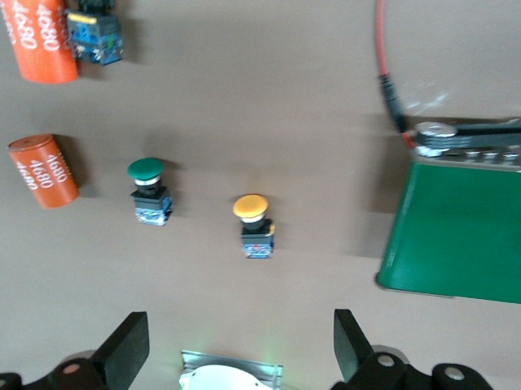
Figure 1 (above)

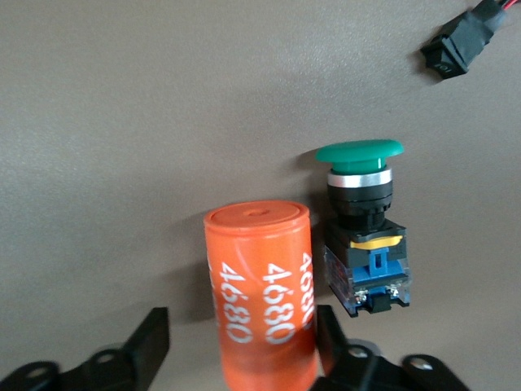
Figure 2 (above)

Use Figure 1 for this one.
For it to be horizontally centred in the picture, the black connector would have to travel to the left.
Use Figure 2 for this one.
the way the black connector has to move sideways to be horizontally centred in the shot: left.
